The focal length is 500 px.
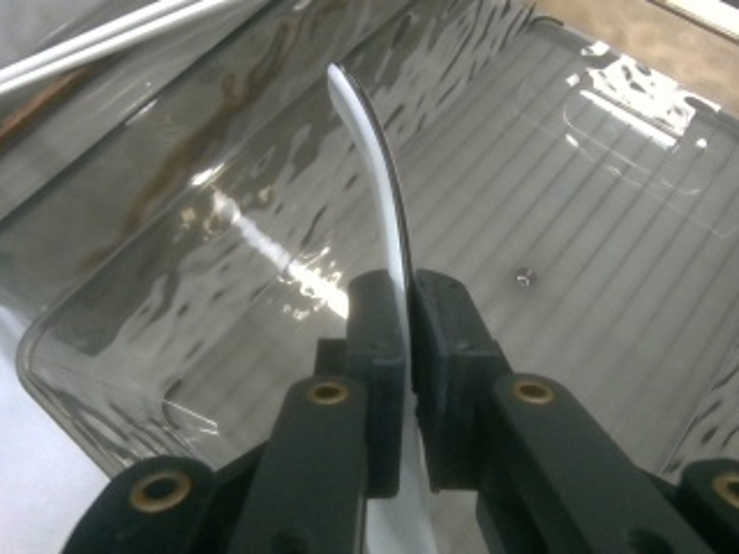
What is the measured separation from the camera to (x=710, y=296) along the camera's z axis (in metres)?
0.195

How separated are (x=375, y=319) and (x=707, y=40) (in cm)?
22.3

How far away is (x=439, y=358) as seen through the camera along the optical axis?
0.074m

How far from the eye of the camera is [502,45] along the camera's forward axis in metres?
0.244

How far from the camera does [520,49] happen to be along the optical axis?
244 millimetres

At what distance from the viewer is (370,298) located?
3.52 inches

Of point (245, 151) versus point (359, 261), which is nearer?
point (245, 151)

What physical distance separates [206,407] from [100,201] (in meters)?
0.080

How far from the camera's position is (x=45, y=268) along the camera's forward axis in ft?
0.459

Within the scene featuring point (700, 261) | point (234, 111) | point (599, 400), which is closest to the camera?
point (234, 111)

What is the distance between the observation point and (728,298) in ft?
0.640

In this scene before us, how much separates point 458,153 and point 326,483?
0.191 m

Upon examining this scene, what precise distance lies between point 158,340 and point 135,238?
45 millimetres

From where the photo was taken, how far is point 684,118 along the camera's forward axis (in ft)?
0.747

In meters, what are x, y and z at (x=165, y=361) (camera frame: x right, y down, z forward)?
(-0.069, 0.028, 0.166)

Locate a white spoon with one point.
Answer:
(372, 162)

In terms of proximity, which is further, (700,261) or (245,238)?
(700,261)

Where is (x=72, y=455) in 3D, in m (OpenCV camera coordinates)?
(-0.105, 0.064, 0.174)
